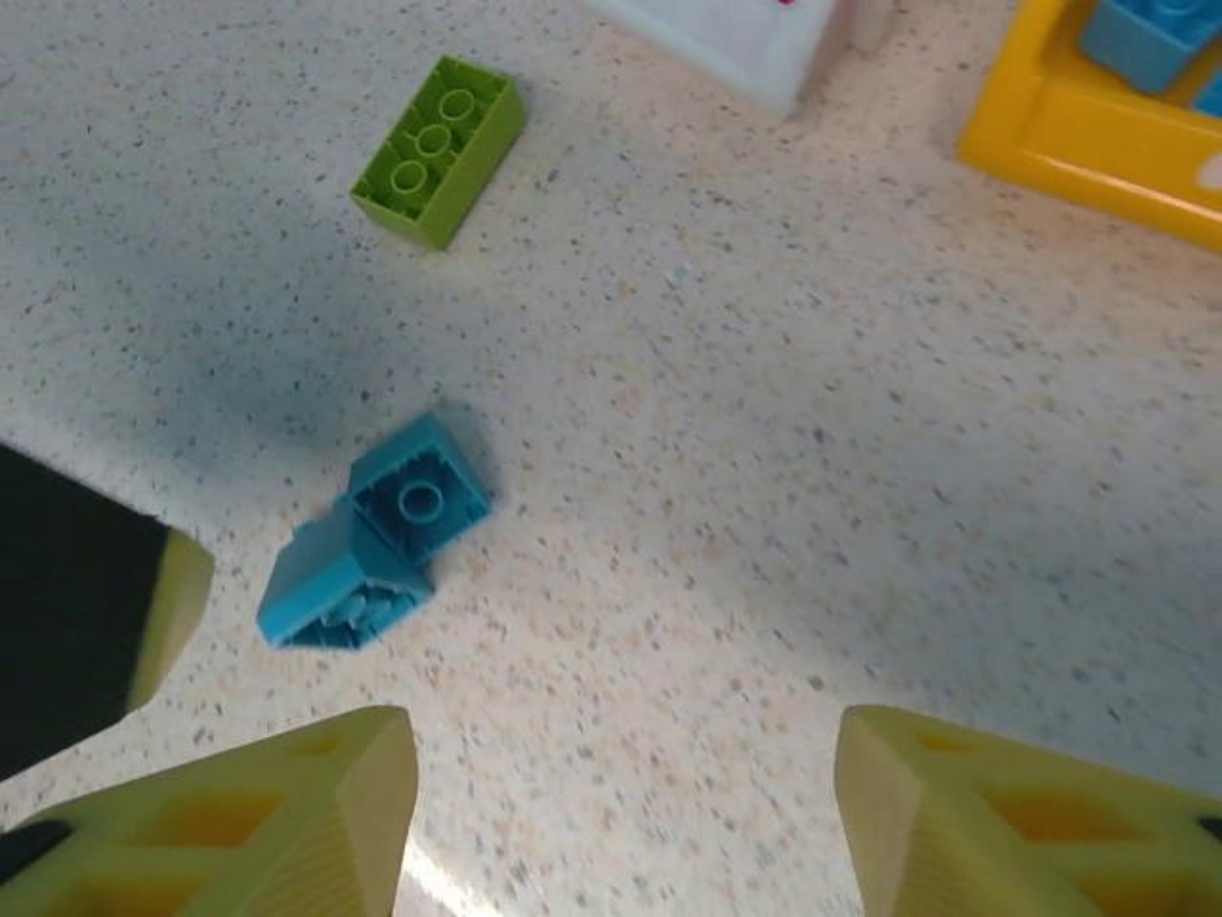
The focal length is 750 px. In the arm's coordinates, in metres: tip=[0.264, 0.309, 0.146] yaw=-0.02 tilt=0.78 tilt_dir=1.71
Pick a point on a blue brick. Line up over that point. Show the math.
Blue brick: at (413, 488)
Going straight down, the gripper lands at: (696, 719)
Gap right in the image ≈ -0.081 m
Gap up in the image ≈ 0.067 m
Image right, in the arm's axes = (cos(yaw), sin(yaw)) = (cos(-0.02), sin(-0.02)) = (1.000, -0.020)
Image up, in the arm's axes = (-sin(yaw), cos(yaw)) = (0.020, 1.000)
Move = gap right × image right + gap up × image up = -0.081 × (1.000, -0.020) + 0.067 × (0.020, 1.000) = (-0.080, 0.069) m
New position = tip + move = (0.264, 0.309) + (-0.080, 0.069) = (0.184, 0.378) m
Length of the move = √((-0.080)² + 0.069²) = 0.106 m
Already lined up (within 0.02 m)? 0.106 ≥ 0.02, so no
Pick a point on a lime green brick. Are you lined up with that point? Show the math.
Lime green brick: at (417, 190)
Going straight down, the gripper lands at: (696, 719)
Gap right in the image ≈ -0.086 m
Gap up in the image ≈ 0.173 m
Image right, in the arm's axes = (cos(yaw), sin(yaw)) = (cos(-0.02), sin(-0.02)) = (1.000, -0.020)
Image up, in the arm's axes = (-sin(yaw), cos(yaw)) = (0.020, 1.000)
Move = gap right × image right + gap up × image up = -0.086 × (1.000, -0.020) + 0.173 × (0.020, 1.000) = (-0.083, 0.175) m
New position = tip + move = (0.264, 0.309) + (-0.083, 0.175) = (0.181, 0.484) m
Length of the move = √((-0.083)² + 0.175²) = 0.194 m
Lined up (within 0.02 m)? 0.194 ≥ 0.02, so no
